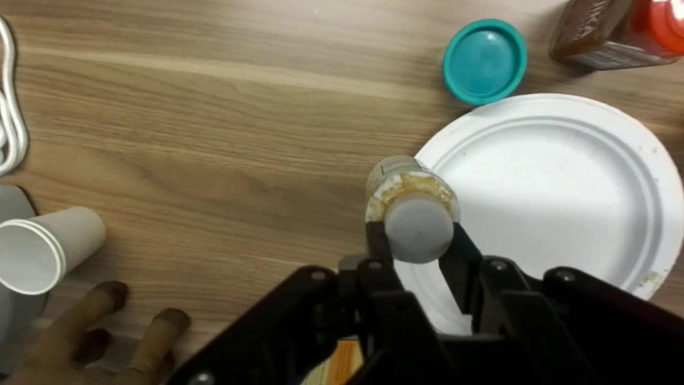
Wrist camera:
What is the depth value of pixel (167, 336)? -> 13.9 in
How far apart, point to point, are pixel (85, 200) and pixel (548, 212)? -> 15.9 in
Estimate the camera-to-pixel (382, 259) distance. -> 5.2 in
